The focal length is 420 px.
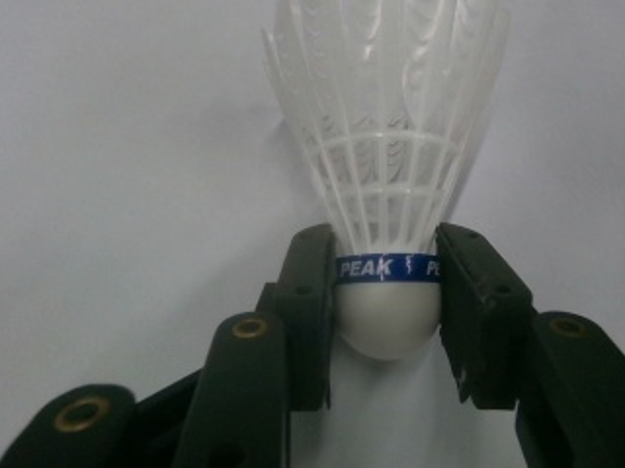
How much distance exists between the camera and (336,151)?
0.257 feet

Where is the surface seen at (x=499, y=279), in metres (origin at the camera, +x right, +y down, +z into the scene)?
(0.032, 0.008, 0.070)

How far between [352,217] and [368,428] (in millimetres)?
52

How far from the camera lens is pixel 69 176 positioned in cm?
11.9

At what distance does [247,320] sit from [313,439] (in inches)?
1.70

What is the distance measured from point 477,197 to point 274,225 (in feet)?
0.213

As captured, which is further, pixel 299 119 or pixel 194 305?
pixel 194 305

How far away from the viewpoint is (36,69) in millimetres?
135

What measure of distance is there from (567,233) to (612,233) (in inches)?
0.67

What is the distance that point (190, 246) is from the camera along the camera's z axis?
11.3 centimetres

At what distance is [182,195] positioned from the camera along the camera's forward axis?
0.394 ft

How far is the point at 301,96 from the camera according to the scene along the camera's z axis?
0.262 feet

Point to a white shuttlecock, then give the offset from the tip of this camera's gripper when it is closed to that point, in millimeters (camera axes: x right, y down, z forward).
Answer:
(389, 184), offset (-4, -16, -34)

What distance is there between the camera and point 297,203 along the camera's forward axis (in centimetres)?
12.3

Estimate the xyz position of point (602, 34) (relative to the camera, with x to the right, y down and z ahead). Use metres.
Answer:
(0.131, -0.091, 0.181)

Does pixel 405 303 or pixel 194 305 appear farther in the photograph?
pixel 194 305

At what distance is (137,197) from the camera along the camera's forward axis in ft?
0.388
